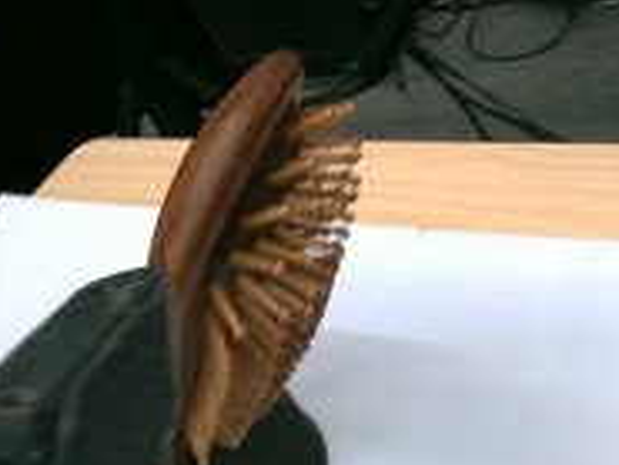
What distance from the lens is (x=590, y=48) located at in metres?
1.546

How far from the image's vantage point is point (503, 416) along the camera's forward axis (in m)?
0.311

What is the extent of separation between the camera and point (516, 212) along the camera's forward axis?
42.1cm

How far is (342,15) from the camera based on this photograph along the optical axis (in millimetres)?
1661

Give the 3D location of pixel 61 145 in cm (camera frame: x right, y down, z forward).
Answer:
(-54.6, -19.2, 167.8)

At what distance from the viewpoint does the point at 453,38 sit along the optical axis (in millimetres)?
1774

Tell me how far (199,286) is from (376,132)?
1509 millimetres

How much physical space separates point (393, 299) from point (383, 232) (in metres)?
0.053

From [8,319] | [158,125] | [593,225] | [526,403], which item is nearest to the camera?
[526,403]

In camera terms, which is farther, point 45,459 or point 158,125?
point 158,125

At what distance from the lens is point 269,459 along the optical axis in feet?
0.952

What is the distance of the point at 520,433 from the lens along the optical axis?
0.302 metres

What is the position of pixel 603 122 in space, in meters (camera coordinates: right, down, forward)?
(0.571, -0.214, 1.373)

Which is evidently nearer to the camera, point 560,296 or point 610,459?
point 610,459

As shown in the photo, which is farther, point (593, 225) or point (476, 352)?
point (593, 225)

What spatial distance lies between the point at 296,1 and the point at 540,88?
574 mm

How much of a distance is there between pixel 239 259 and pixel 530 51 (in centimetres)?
159.6

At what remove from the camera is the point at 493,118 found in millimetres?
1508

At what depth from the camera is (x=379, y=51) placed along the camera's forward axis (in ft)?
5.658

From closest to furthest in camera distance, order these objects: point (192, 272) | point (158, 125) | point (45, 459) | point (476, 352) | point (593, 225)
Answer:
point (45, 459) < point (192, 272) < point (476, 352) < point (593, 225) < point (158, 125)

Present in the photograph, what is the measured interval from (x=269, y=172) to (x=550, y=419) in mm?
194

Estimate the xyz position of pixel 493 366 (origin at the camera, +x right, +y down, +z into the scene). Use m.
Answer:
(0.086, 0.062, 0.331)

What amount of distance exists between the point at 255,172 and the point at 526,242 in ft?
0.791
